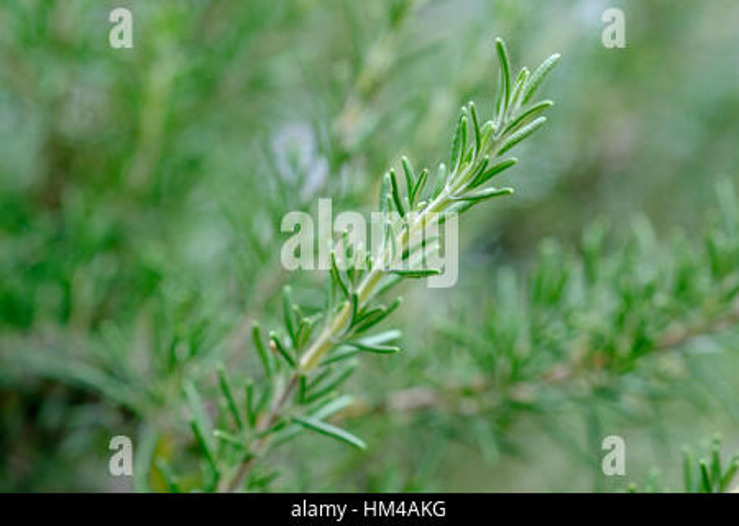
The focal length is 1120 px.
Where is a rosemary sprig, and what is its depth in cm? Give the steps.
Pixel: (381, 273)
Edge pixels: (220, 487), (552, 56)
Size in pixels = sqrt((552 - 220)**2 + (487 - 56)**2) = 544 px
True size ~ 13.0 cm
Depth = focal length * true size / size in pixels = 1120 * 13.0 / 544 = 26.8 cm
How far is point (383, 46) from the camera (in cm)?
38.1
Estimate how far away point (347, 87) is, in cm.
38.9
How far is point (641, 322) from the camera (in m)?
0.34
